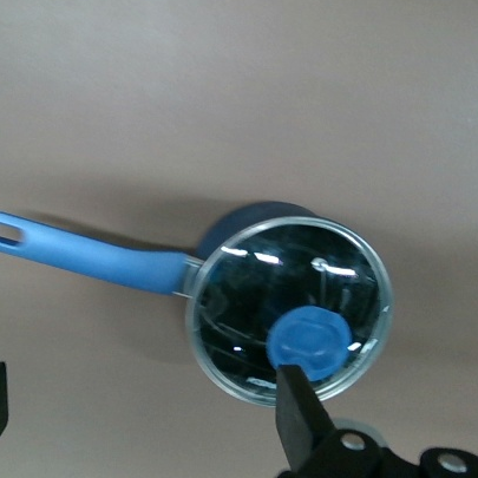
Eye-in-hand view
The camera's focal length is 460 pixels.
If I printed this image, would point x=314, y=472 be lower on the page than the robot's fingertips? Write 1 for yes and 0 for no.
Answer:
1.
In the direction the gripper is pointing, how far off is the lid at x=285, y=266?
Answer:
About 0.204 metres.
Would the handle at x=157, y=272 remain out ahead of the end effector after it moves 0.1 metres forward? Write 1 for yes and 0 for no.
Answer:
1
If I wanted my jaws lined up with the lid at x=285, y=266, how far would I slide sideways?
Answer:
Right by 0.101 metres.
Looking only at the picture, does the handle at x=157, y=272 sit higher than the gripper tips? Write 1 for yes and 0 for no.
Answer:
1.
